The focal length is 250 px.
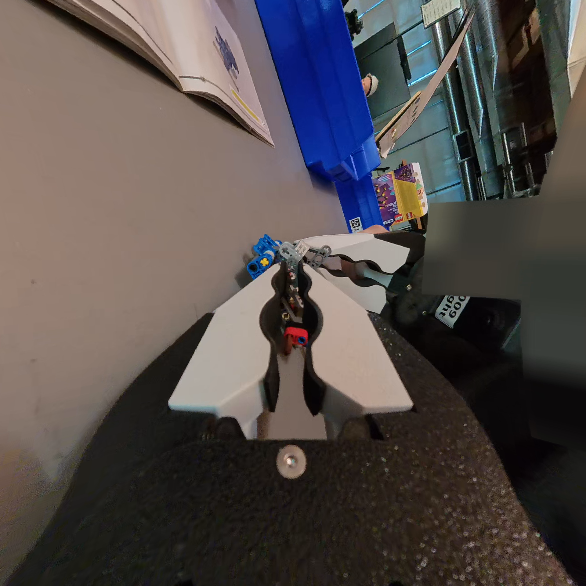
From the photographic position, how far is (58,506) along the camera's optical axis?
0.216ft

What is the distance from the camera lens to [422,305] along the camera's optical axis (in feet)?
0.785

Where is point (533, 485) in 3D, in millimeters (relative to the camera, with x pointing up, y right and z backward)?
(-144, 179, -183)

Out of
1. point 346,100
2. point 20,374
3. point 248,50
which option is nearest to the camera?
point 20,374

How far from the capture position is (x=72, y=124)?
0.300 feet

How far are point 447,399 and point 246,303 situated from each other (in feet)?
0.245

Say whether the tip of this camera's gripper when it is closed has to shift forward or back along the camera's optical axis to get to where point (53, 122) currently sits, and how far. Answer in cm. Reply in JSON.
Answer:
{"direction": "back", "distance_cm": 6.7}

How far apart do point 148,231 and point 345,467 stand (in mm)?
114

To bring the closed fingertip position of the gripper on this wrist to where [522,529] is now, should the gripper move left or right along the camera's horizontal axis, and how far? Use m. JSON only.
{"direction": "right", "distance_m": 0.042}

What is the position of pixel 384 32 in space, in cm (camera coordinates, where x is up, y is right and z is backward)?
(485.1, 170.6, -457.3)

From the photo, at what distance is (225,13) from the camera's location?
0.238 meters

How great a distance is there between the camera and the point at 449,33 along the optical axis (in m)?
4.658

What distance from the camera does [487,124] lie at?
476.0 cm

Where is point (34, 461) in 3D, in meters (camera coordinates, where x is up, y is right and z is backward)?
(-0.044, -0.067, -0.064)

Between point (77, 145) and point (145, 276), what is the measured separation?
0.053 metres

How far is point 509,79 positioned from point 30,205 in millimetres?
6398

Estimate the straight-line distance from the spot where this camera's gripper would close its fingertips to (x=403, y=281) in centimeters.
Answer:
12.6

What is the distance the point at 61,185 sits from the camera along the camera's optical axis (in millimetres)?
84

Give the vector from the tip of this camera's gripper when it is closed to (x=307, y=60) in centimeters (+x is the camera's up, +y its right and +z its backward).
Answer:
(29.8, 1.9, -17.8)

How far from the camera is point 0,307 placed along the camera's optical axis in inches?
2.56

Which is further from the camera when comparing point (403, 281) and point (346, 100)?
point (346, 100)

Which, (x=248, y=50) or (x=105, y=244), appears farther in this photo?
(x=248, y=50)

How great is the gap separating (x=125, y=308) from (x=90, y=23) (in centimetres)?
12.0

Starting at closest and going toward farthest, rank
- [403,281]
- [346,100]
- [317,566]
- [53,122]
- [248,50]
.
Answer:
[317,566], [53,122], [403,281], [248,50], [346,100]

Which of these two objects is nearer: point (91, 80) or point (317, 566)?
point (317, 566)

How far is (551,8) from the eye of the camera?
2.356 meters

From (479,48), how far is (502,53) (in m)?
0.441
